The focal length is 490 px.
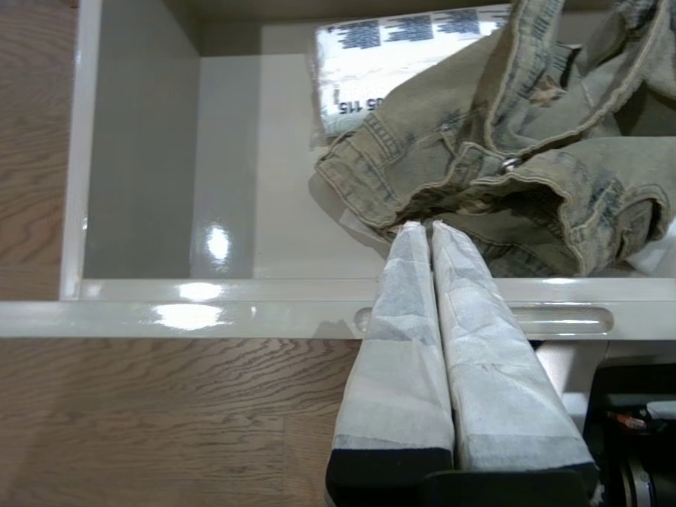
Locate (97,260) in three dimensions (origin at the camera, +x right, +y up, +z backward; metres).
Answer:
(-0.170, -0.005, -0.367)

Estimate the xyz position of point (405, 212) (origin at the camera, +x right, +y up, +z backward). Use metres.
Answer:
(0.060, 0.035, -0.422)

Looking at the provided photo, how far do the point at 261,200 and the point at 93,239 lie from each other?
0.17 m

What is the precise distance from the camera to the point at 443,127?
442mm

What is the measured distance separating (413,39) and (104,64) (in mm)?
263

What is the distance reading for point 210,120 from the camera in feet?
1.70

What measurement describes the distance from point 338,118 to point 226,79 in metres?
0.14

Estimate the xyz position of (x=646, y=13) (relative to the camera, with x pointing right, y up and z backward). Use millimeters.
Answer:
(237, 185, -358)

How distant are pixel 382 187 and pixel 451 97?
102 mm

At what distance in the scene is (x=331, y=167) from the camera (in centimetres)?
43.9

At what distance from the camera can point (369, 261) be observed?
0.47 meters

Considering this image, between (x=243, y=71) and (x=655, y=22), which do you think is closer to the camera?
(x=655, y=22)

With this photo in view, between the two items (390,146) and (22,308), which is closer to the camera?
(22,308)

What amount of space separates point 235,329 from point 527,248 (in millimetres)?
284

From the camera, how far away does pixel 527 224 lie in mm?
399

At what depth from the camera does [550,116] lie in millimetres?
389

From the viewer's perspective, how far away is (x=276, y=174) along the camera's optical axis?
49.9 cm

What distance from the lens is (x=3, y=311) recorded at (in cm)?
27.9

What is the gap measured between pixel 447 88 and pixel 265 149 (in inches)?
7.43

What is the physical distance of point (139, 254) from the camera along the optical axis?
41.5 cm
